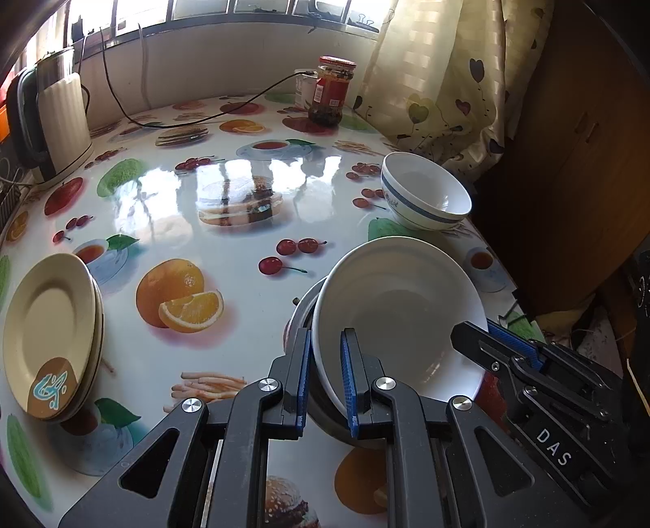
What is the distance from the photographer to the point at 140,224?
0.681 feet

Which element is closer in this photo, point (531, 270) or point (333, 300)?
point (333, 300)

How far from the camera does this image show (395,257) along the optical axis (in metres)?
0.151

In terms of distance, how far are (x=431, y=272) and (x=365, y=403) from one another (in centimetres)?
10.8

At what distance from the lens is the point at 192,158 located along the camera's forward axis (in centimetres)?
28.4

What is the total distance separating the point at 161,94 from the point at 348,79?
0.428 meters

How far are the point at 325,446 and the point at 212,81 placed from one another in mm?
679

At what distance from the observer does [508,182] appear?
2.315ft

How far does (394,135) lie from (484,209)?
543mm

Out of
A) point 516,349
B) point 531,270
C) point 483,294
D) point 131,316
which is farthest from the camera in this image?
point 531,270

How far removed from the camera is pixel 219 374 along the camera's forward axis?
0.505ft

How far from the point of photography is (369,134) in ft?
1.389

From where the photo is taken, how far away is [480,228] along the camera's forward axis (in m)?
0.841

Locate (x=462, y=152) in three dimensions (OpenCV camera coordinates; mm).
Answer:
(351, -303, 505)

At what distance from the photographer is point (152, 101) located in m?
0.375

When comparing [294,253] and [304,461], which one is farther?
[294,253]

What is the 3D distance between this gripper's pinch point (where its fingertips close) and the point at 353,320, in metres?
0.026

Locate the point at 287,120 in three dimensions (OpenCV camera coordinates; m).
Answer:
(-0.068, -0.284, 0.401)

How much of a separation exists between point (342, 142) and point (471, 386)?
1.284 ft

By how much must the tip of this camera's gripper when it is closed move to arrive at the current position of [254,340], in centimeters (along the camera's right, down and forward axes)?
(-5.0, 1.5, 4.3)

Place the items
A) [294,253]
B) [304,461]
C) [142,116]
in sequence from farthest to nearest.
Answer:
[142,116] → [294,253] → [304,461]

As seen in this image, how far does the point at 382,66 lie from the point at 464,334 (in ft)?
1.986

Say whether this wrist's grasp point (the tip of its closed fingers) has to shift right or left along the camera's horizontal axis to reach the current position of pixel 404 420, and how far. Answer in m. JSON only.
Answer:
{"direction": "right", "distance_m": 0.024}

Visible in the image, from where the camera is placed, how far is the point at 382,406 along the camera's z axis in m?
0.072

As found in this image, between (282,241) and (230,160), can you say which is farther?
(230,160)

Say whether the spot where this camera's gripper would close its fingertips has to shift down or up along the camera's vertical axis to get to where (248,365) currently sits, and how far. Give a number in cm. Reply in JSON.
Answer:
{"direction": "down", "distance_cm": 3.1}

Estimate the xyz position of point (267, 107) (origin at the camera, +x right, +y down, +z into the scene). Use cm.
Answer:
(-11.8, -35.2, 43.6)
